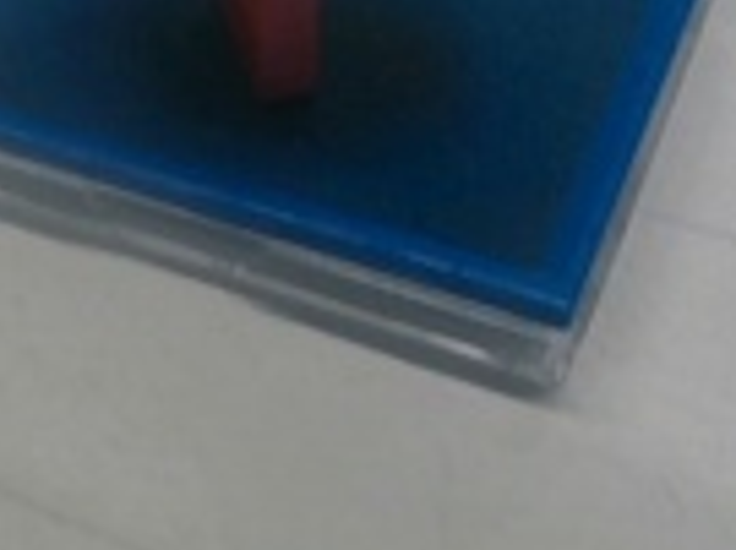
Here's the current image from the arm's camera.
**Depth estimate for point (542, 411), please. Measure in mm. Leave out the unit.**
199

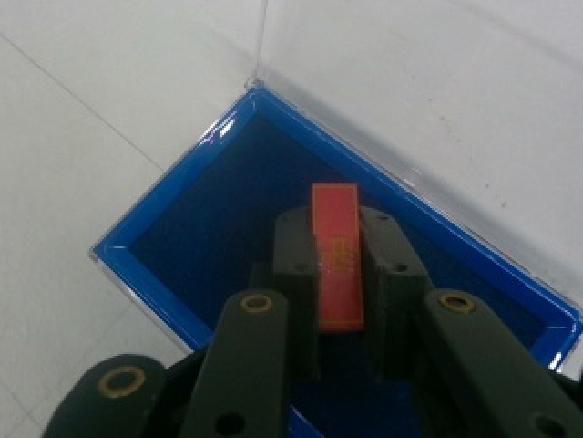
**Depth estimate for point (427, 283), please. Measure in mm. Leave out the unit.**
76

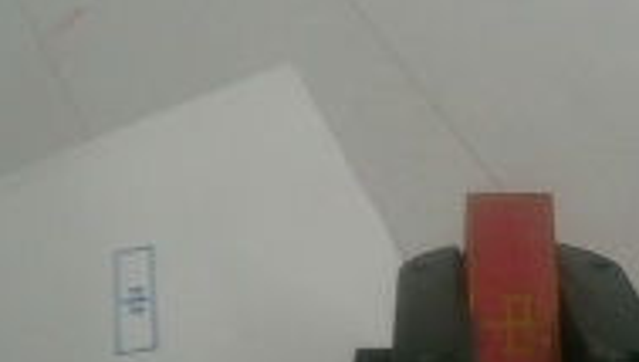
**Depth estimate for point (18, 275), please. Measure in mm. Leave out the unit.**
204

